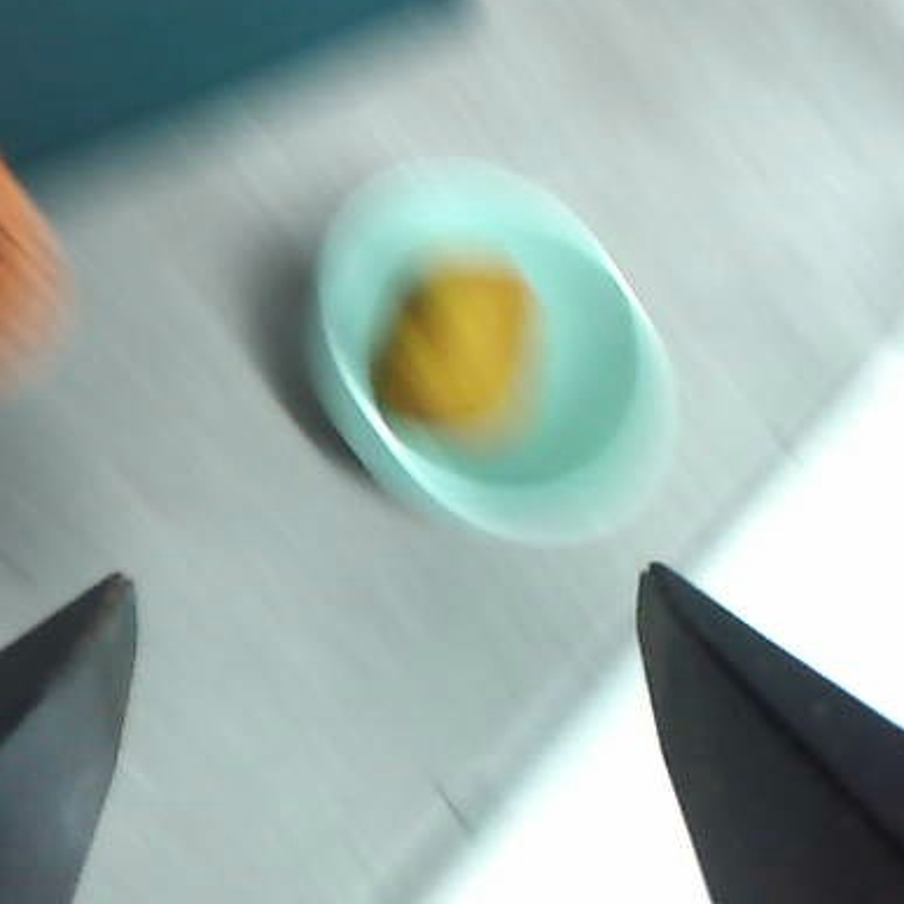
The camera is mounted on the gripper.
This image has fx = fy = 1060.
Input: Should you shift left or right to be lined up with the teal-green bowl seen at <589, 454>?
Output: My answer: right.
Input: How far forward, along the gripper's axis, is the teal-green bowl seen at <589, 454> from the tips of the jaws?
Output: Roughly 21.7 centimetres ahead of the tips.
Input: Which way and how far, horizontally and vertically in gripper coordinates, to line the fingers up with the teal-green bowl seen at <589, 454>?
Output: It's 6.6 centimetres to the right and 8.9 centimetres down.
